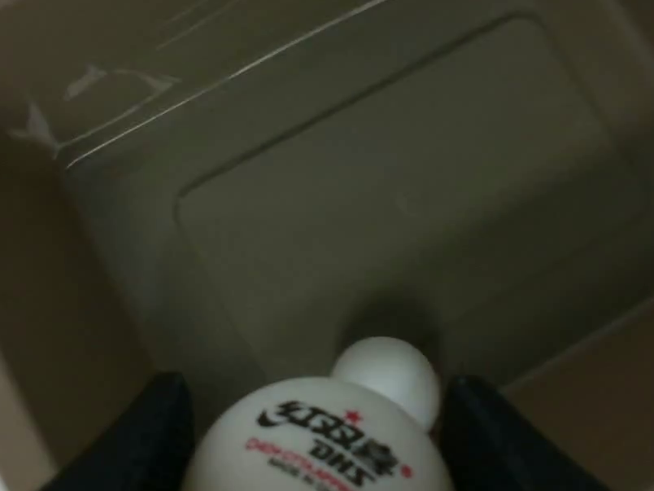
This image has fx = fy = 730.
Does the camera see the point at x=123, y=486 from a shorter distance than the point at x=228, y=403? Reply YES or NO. YES
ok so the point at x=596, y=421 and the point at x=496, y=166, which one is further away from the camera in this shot The point at x=496, y=166
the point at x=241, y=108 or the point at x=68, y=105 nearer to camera The point at x=68, y=105
